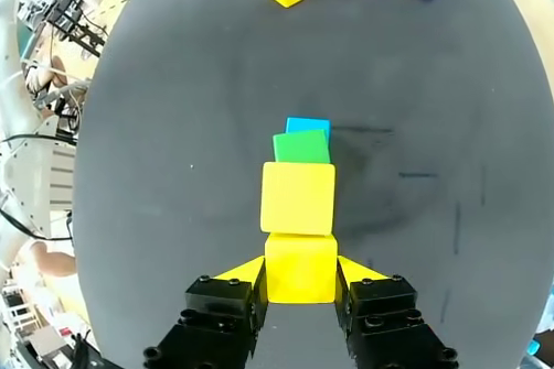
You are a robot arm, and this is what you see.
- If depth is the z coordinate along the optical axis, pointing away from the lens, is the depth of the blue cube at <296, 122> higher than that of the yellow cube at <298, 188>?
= yes
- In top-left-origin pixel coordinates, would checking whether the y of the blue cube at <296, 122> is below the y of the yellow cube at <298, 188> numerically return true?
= yes
